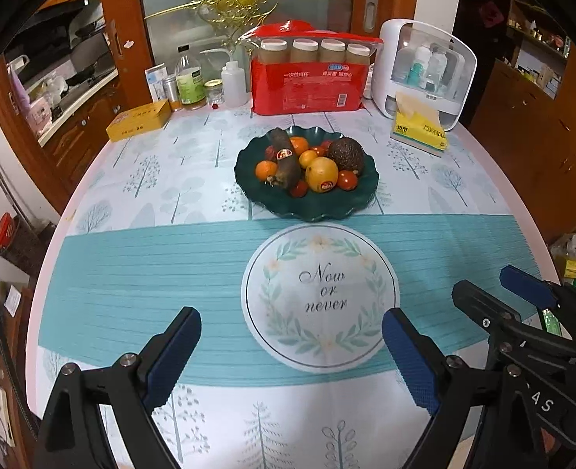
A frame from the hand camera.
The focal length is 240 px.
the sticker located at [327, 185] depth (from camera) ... 35.5 cm
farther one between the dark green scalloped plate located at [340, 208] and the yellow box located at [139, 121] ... the yellow box
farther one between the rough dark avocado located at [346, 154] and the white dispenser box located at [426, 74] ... the white dispenser box
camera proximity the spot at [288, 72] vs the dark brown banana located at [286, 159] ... the dark brown banana located at [286, 159]
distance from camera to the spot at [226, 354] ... 24.4 cm
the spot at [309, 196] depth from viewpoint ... 37.4 cm
